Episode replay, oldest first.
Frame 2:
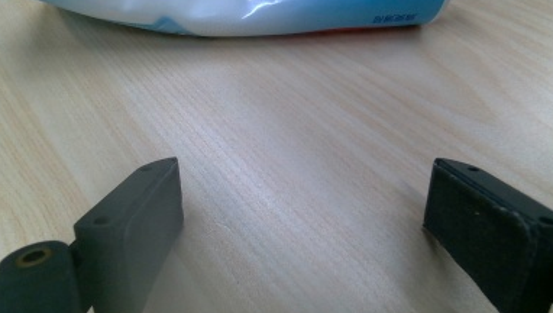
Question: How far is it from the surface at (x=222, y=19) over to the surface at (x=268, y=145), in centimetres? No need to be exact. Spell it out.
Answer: Seven centimetres

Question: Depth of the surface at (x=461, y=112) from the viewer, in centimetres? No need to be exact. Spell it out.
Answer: Thirteen centimetres

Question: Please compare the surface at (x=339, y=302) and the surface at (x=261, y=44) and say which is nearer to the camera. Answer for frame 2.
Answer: The surface at (x=339, y=302)

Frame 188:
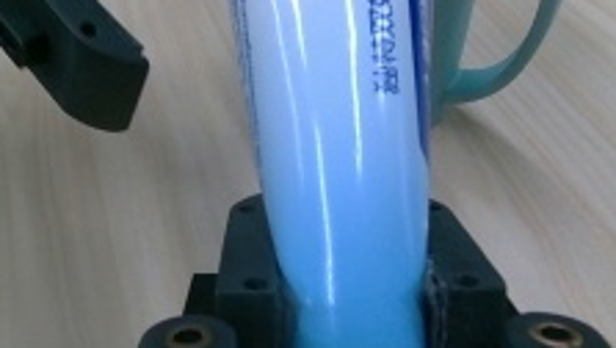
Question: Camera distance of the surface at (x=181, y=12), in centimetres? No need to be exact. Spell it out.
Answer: Thirty-six centimetres

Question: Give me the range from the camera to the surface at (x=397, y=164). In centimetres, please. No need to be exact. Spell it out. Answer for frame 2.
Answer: Twelve centimetres

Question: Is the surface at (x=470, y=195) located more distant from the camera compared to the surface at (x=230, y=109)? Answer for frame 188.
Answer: No

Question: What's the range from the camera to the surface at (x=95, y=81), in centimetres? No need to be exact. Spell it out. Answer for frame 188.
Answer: Eleven centimetres

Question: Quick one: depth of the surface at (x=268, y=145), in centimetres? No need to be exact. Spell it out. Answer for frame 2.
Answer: Twelve centimetres

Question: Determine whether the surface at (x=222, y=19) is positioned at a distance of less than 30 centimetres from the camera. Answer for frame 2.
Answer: Yes

